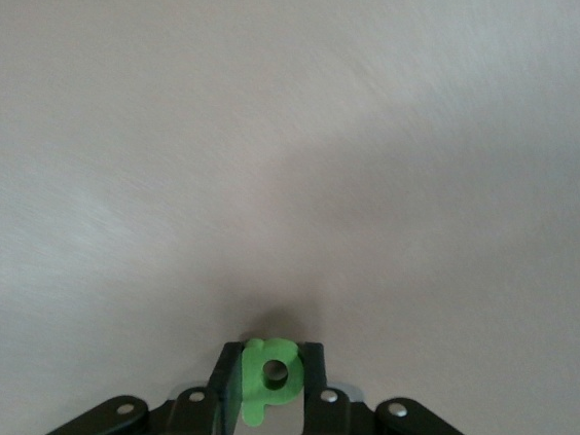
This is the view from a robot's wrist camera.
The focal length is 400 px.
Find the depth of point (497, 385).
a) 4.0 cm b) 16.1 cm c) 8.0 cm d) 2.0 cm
b) 16.1 cm
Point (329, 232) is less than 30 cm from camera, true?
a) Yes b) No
a) Yes
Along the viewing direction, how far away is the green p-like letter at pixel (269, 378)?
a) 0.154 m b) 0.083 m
a) 0.154 m
